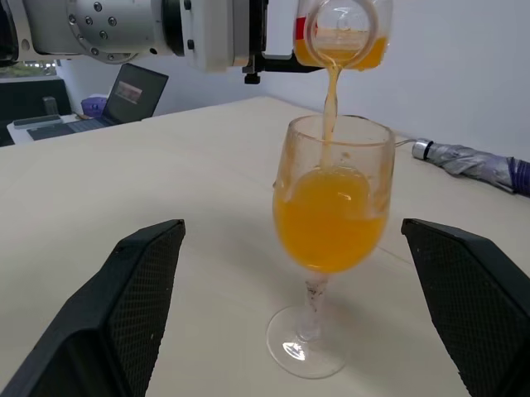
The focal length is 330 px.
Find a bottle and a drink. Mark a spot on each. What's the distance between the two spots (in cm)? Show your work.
Bottle: at (346, 32), depth ≈ 17.4 cm
Drink: at (328, 225), depth ≈ 17.3 cm
Gap across the image ≈ 10.5 cm
Depth gap = 17.4 - 17.3 = 0.1 cm
Distance = √(gap across the image² + depth gap²) = √(10.5² + 0.1²) = 10.5 cm
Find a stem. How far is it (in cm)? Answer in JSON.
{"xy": [310, 322], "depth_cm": 25.5}
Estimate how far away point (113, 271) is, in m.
0.07
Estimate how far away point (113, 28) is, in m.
0.23
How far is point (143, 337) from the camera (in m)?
0.07
